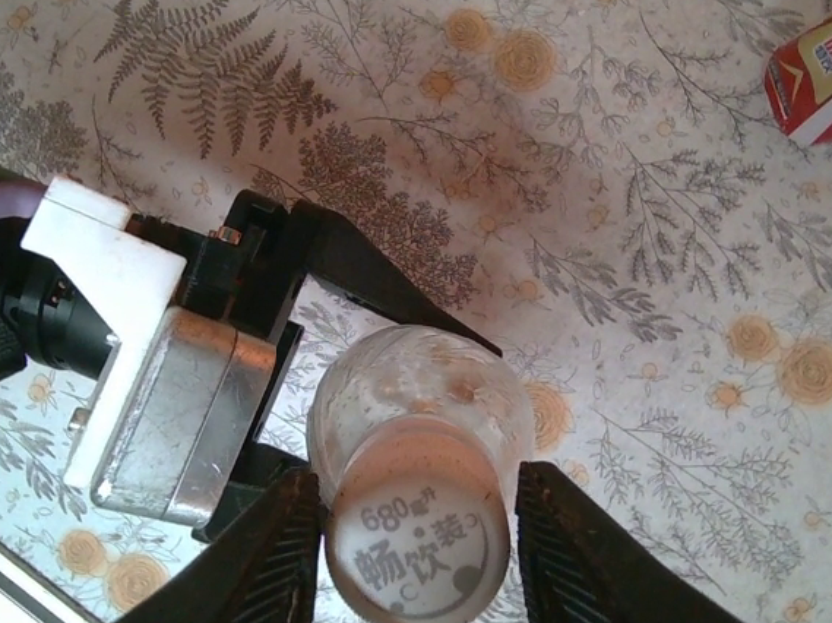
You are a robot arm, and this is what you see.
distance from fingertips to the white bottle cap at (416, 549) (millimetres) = 9
